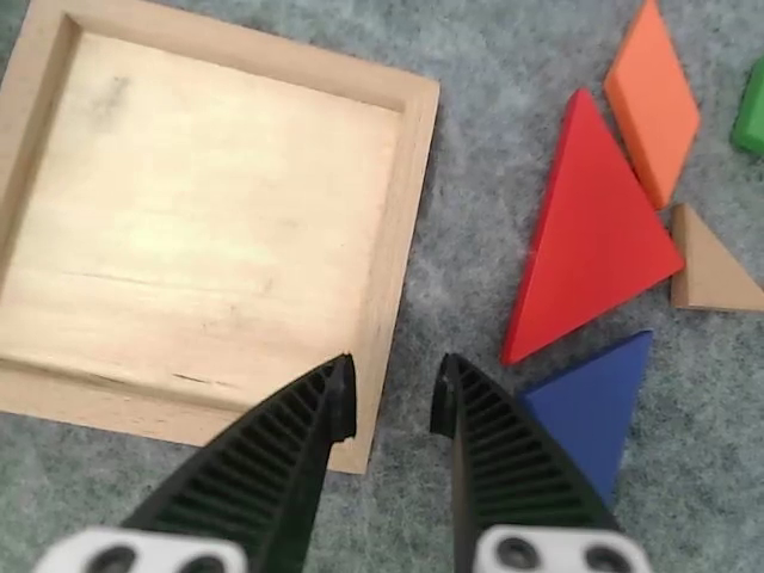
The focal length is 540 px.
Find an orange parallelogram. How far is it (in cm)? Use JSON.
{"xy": [653, 103], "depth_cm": 18.6}
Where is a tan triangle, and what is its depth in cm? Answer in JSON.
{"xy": [707, 276], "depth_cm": 17.7}
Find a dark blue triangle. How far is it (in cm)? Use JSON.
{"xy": [591, 400], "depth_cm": 16.5}
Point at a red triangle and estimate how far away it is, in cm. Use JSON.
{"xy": [591, 238], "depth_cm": 17.3}
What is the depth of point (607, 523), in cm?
8.0
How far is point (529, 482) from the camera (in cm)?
8.9
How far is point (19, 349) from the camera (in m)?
0.150
